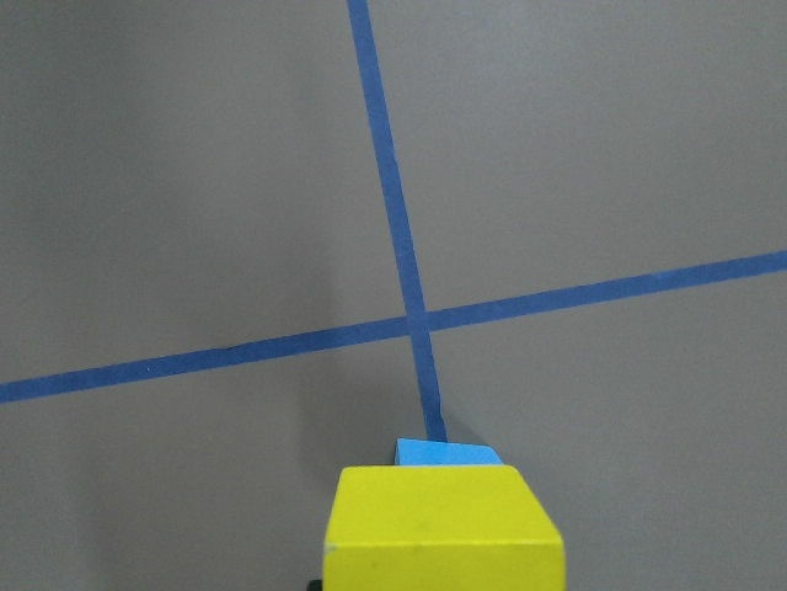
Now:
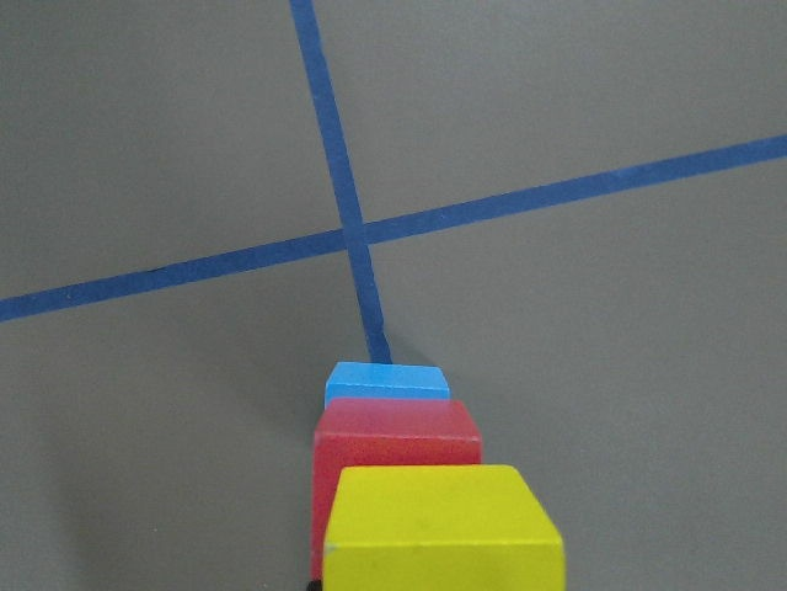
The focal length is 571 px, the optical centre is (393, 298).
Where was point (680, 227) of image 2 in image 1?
[713, 326]
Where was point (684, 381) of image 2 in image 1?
[715, 467]
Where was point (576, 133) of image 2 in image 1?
[621, 238]
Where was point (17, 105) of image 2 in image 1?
[113, 191]
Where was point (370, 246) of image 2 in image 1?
[431, 333]
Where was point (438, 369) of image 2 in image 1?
[490, 449]
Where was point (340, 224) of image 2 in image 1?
[404, 312]
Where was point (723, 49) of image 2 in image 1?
[753, 169]
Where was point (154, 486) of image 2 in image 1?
[217, 552]
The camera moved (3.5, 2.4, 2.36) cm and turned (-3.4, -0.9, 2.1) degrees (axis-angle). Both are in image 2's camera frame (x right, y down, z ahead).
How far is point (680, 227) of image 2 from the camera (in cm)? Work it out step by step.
Same point in image 1: (713, 326)
Lens distortion: small
With the camera's turn undone = (713, 326) rotated by (3.4, 0.9, -2.1) degrees = (725, 280)
Disparity in y = 280 - 227 = 53 px
Pixels from centre = 280 - 298 = -18 px
Depth = (focal length * move down - pixels from centre * move ahead) / disparity = (571 * 2.4 - (-18) * 2.36) / 53 = (1370.4 - (-42.48)) / 53 = 1412.88 / 53 = 26.7 cm
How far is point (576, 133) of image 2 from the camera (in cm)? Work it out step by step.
Same point in image 1: (621, 238)
Lens distortion: small
With the camera's turn undone = (621, 238) rotated by (3.4, 0.9, -2.1) degrees = (630, 194)
Disparity in y = 194 - 133 = 61 px
Pixels from centre = 194 - 298 = -104 px
Depth = (focal length * move down - pixels from centre * move ahead) / disparity = (571 * 2.4 - (-104) * 2.36) / 61 = (1370.4 - (-245.44)) / 61 = 1615.84 / 61 = 26.5 cm
